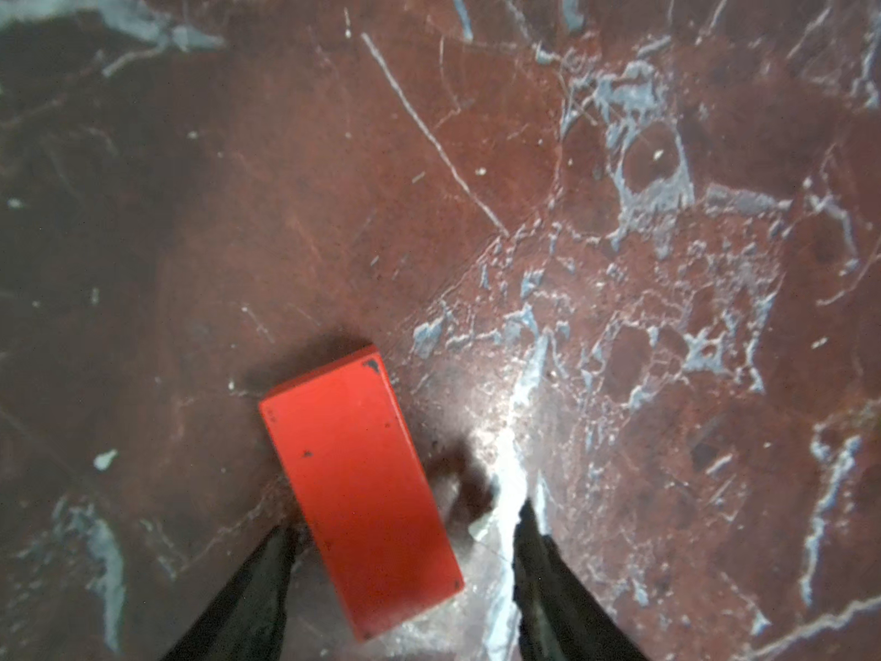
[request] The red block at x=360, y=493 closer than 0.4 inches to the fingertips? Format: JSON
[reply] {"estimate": false}
